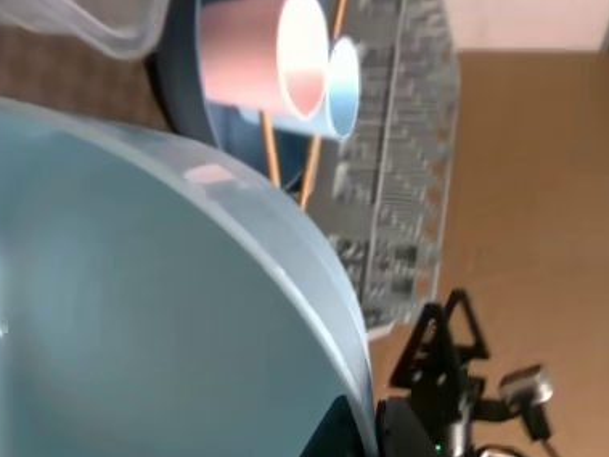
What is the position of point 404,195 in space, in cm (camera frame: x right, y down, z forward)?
(18.0, -5.9, 92.3)

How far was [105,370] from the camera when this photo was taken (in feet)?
0.480

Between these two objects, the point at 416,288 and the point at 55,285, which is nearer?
the point at 55,285

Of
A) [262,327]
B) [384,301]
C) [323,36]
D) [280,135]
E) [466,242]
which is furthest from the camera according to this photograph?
[466,242]

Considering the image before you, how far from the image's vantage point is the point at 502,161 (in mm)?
1029

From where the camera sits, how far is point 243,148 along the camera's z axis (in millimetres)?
425

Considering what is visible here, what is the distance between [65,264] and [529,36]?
3.428 ft

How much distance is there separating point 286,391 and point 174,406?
0.035 m

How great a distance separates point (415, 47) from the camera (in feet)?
2.292

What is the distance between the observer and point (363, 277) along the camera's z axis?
1.580 feet

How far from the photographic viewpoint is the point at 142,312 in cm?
14.0

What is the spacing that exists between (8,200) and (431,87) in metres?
0.737

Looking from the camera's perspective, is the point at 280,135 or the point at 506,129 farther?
the point at 506,129

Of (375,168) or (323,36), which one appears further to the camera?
(375,168)

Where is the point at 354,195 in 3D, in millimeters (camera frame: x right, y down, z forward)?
(49, -31, 499)

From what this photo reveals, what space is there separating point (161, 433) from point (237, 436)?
0.071 ft

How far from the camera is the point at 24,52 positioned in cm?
25.6

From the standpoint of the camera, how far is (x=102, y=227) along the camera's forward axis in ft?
0.429

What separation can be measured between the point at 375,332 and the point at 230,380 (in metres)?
0.680

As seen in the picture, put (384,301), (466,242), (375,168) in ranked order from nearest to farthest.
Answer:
(375,168) < (384,301) < (466,242)

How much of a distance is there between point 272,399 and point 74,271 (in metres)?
0.060

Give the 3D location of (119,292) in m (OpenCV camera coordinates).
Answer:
(-0.047, 0.016, 0.139)

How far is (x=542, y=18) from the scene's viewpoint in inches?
35.72
